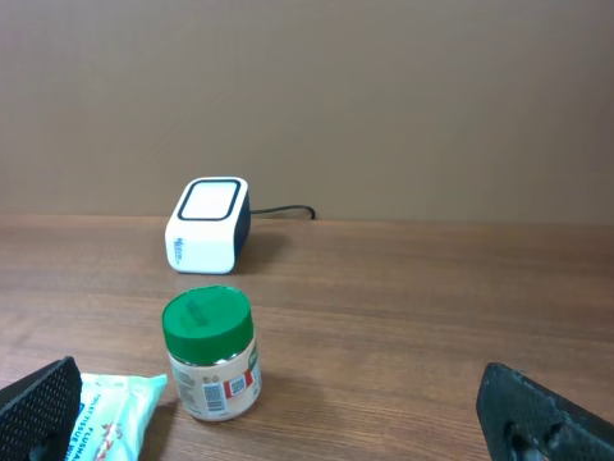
fingers -> the teal pack: lateral, vertical, depth, in metres?
Answer:
Left by 0.120m, down by 0.171m, forward by 0.155m.
